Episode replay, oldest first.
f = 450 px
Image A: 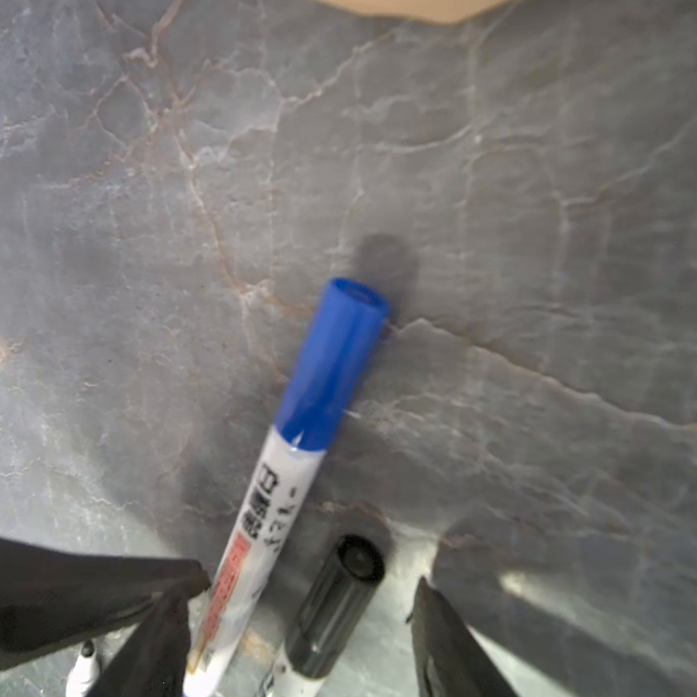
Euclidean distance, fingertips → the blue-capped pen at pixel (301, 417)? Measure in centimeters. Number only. 3.8
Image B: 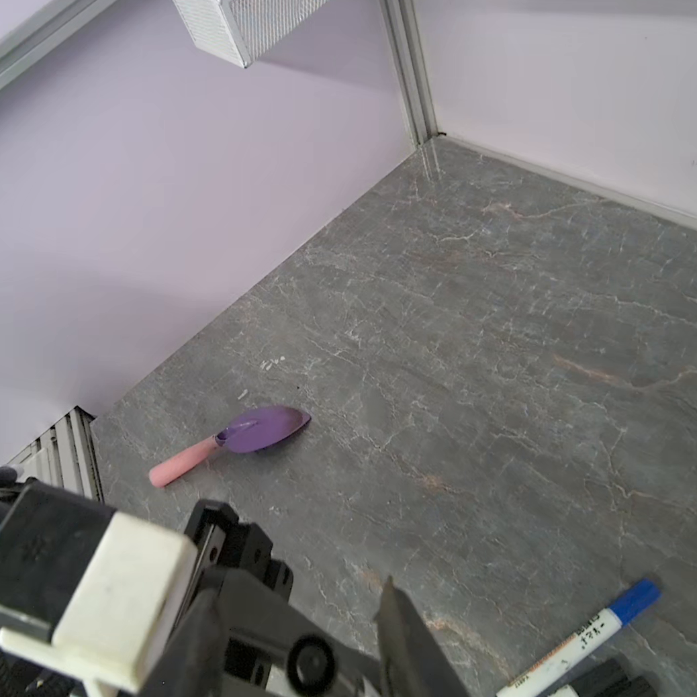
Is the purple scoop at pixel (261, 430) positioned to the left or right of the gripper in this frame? left
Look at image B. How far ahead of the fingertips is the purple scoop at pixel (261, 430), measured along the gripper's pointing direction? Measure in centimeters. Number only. 37.2
